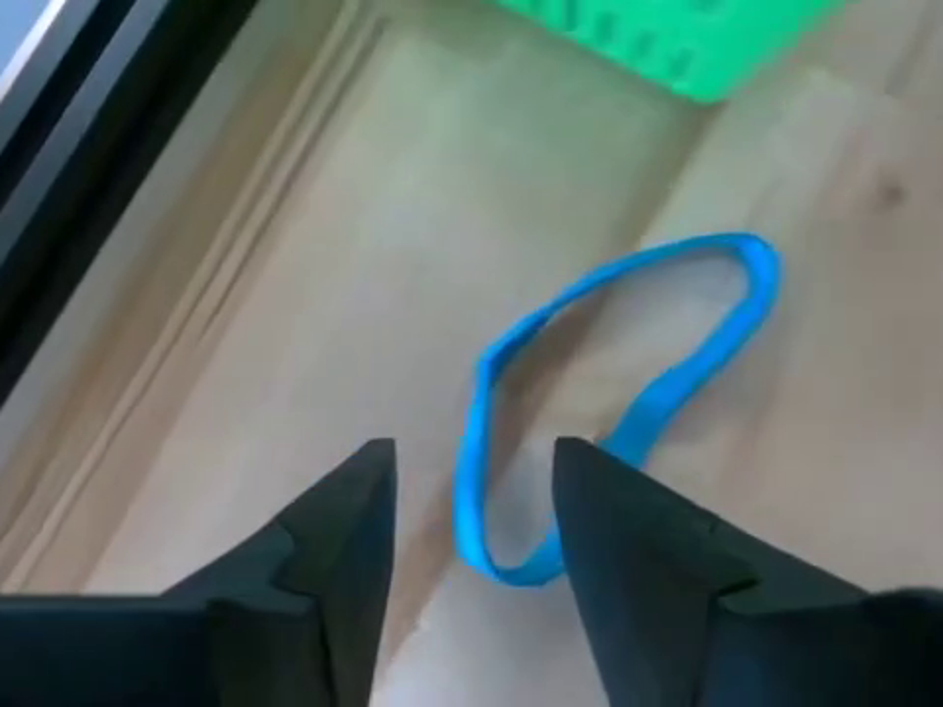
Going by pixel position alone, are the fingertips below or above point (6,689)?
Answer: In the frame, the fingertips are above point (6,689).
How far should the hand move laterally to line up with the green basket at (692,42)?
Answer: It's 3.2 cm to the right.
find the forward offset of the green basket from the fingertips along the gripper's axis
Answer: Roughly 1.3 cm ahead of the tips.
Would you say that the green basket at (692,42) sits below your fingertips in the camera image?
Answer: No.
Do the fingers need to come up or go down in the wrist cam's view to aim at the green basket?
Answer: That's a move up.
